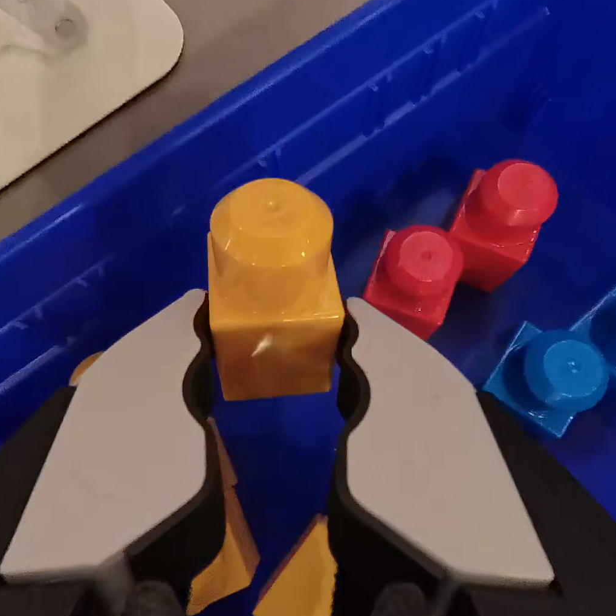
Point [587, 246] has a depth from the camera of 23.4 cm.
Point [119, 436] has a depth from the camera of 8.0 cm.
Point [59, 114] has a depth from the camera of 25.4 cm.
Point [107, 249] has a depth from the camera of 14.9 cm.
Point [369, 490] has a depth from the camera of 7.4 cm.
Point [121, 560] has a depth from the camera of 6.1 cm.
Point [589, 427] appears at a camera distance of 21.1 cm.
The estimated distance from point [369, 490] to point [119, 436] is 4.2 cm.
